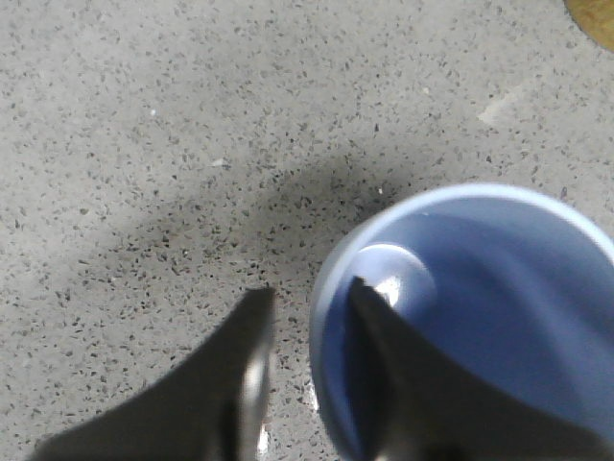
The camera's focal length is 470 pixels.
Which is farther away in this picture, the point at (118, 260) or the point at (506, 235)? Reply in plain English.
The point at (118, 260) is the more distant one.
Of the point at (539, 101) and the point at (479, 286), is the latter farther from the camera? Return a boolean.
False
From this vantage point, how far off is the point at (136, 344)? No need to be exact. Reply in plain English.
It's about 20 centimetres away.
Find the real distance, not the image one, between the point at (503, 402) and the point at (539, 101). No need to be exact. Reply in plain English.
approx 18 centimetres
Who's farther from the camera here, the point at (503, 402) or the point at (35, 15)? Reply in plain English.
The point at (35, 15) is farther.
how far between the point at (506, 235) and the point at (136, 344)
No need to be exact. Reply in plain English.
That's roughly 15 centimetres.
